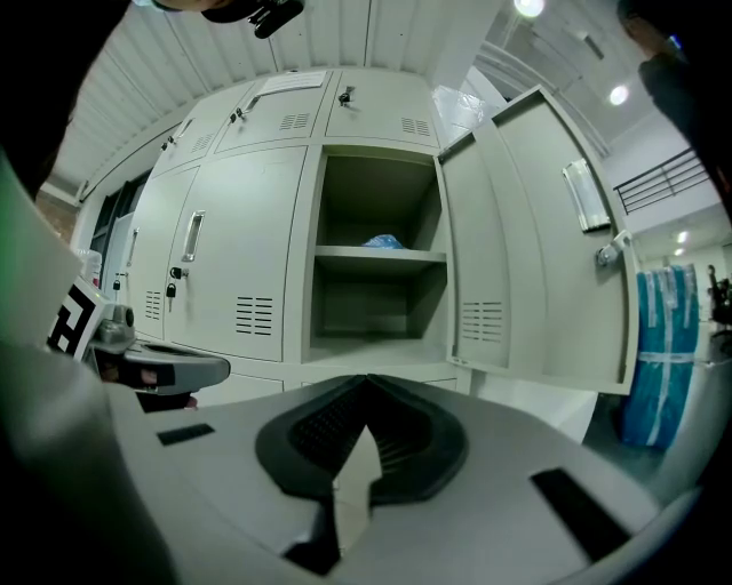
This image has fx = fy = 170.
what depth is the spot at (x=349, y=133) at
Tell me briefly. Answer: About 29.7 cm.
Tell me the distance from the camera to the spot at (x=213, y=266). Tell me briefly. Answer: Somewhere near 24.9 cm.
For this image, determine the depth of the spot at (x=353, y=194). Answer in a sentence. Answer: It's about 48.5 cm away.
Estimate the distance between the camera and the spot at (x=383, y=131). Answer in a sentence. Answer: The camera is 30.4 cm from the spot at (x=383, y=131).
Which lies at a shorter distance from the camera: the spot at (x=281, y=301) or the spot at (x=397, y=213)? Answer in a sentence. Answer: I'd say the spot at (x=281, y=301).
The spot at (x=233, y=165): more than 10 cm from the lens or not? Answer: yes
